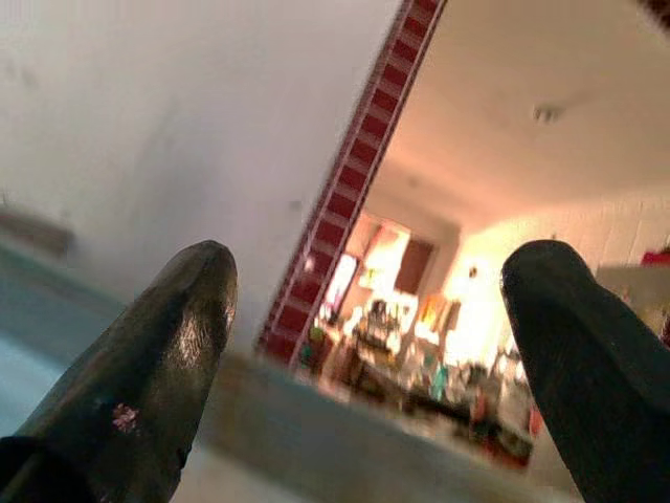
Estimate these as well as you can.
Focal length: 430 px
Prompt: Give the depth of the surface at <227, 311> relative to the camera.
Response: The surface at <227, 311> sits about 9.1 cm away.

Prompt: The surface at <163, 314> — depth?
Response: About 7.2 cm.

Prompt: The surface at <168, 127> and the surface at <223, 313>: which of them is farther from the lens?
Response: The surface at <168, 127> is deeper.

Prompt: Is the surface at <139, 315> nearer to the camera than the surface at <178, 191>, or the other way round?
Response: Going with the surface at <139, 315>.

Prompt: Using depth, how far is the surface at <168, 127> from the surface at <227, 311>?
Response: Close to 86.3 cm.

Prompt: Depth to the surface at <176, 454>, please.
Response: The camera is 7.2 cm from the surface at <176, 454>.

Prompt: Judging from the image, how far is the surface at <139, 315> from the surface at <176, 454>?
Response: Close to 2.5 cm.

